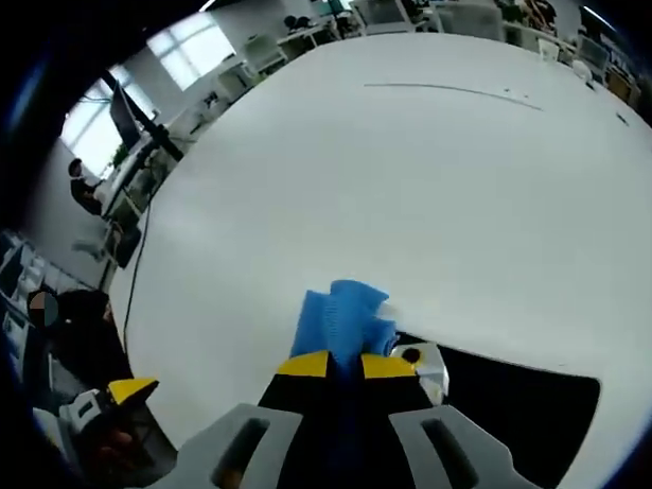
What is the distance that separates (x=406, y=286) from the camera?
0.140 m

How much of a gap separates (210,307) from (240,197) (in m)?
0.137

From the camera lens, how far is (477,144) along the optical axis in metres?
0.174

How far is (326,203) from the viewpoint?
0.662 ft

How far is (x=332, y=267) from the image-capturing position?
0.549 ft

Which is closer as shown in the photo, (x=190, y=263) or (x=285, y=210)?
(x=285, y=210)

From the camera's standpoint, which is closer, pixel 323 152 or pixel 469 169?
pixel 469 169

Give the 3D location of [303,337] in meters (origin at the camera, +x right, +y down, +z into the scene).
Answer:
(-0.013, 0.052, 0.117)

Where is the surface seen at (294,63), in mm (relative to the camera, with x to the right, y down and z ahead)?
(-131, -704, 648)

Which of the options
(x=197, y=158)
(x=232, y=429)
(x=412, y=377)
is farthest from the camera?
(x=197, y=158)

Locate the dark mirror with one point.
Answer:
(512, 412)

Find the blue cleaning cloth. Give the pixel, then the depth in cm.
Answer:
(341, 315), 10.8 cm

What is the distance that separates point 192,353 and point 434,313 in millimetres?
220

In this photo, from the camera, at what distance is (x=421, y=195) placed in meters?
0.170

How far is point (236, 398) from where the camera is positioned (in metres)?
0.140

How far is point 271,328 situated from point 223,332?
55 millimetres

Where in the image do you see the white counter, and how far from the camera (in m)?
[405, 173], 0.186 m

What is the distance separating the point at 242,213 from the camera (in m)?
0.242

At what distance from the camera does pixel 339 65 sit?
17.02 inches

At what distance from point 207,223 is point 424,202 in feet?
0.838
